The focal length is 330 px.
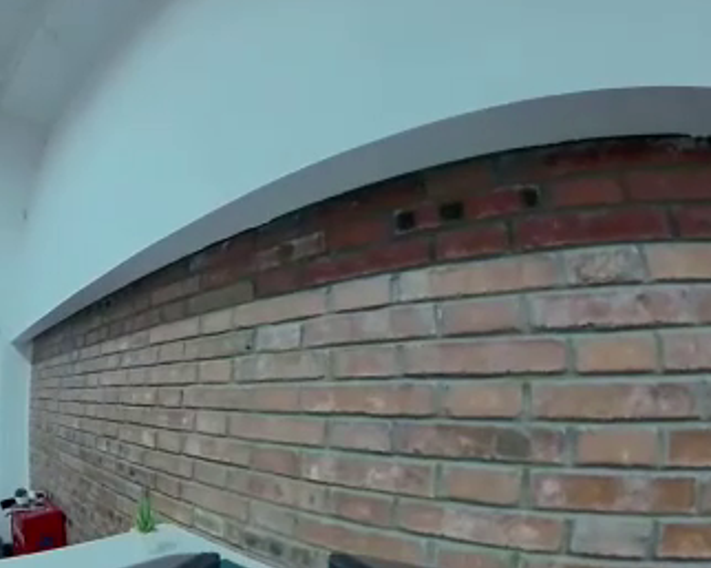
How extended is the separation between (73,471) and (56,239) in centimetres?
101.8

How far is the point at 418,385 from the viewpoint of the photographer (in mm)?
482

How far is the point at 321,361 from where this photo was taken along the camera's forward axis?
22.13 inches

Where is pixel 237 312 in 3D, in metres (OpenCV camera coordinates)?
(-0.249, 0.054, 0.686)

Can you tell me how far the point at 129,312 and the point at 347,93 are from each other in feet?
2.882

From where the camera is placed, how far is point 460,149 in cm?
49.8

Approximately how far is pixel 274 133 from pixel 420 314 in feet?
1.274

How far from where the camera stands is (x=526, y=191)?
511 millimetres

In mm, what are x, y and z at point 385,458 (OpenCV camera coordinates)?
(54, 256, 461)

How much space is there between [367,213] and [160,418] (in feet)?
2.284

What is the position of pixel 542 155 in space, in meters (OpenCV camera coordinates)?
(0.286, -0.205, 0.518)

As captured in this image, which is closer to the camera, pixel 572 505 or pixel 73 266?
pixel 572 505

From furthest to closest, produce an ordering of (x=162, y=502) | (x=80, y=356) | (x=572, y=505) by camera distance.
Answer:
(x=80, y=356) > (x=162, y=502) > (x=572, y=505)

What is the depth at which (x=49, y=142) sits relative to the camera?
1866 mm

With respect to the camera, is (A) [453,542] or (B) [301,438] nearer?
(A) [453,542]

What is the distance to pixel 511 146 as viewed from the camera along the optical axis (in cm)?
48.7

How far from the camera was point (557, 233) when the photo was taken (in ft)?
1.556

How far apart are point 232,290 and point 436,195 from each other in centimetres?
44.7

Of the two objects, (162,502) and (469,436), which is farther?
(162,502)

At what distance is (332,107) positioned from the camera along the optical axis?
537mm

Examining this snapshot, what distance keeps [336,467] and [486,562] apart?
0.880 ft

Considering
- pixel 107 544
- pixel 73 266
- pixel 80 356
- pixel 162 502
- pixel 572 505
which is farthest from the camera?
pixel 80 356

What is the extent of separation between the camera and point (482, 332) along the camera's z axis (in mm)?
472
